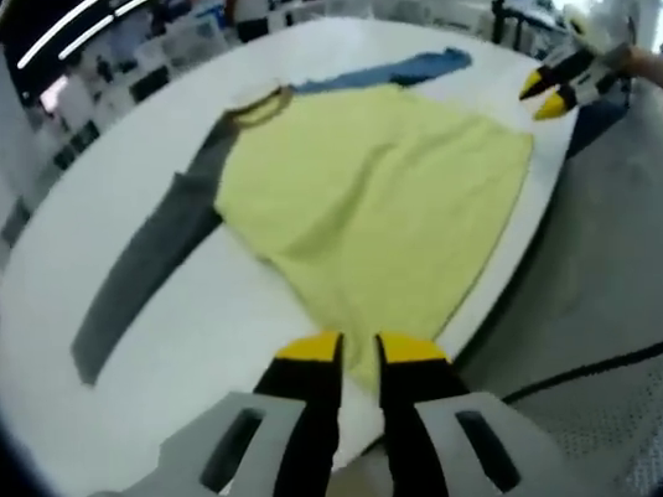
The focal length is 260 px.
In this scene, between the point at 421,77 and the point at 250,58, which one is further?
the point at 250,58

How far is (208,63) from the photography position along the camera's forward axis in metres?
0.760

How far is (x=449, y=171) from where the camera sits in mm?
266

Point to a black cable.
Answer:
(627, 357)

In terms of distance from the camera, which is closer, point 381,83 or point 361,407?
point 361,407

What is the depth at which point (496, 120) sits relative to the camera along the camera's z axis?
0.306 m

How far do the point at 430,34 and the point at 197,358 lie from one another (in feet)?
3.238

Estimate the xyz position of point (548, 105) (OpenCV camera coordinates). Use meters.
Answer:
(0.253, -0.163, 0.196)

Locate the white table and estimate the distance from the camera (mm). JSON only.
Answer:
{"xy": [186, 358], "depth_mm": 205}

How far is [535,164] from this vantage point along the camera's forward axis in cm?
25.3

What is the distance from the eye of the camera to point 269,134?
360 millimetres

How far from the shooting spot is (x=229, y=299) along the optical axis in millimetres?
232

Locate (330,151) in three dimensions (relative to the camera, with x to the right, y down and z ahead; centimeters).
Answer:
(-0.3, -11.9, 31.0)

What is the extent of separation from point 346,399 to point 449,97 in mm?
450

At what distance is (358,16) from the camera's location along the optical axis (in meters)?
1.706

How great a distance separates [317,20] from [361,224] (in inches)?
49.01

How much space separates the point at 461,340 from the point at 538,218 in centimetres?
16.1

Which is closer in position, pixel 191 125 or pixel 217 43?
pixel 191 125

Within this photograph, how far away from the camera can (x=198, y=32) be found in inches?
44.50
